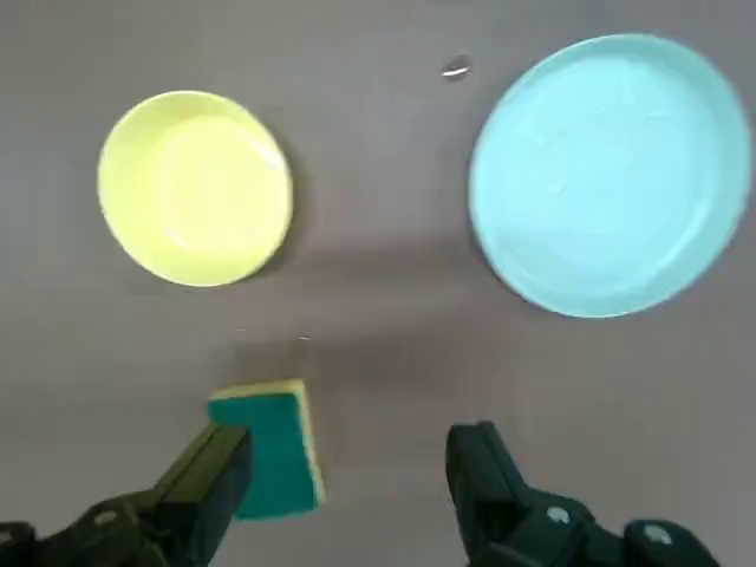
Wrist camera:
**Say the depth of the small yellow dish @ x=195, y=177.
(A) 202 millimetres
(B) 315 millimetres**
B

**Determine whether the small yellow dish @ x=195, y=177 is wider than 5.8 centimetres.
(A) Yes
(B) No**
A

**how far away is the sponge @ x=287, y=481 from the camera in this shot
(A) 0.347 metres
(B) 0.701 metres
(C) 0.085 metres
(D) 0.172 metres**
A

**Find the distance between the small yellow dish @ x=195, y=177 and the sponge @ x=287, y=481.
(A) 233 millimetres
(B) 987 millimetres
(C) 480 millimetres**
A

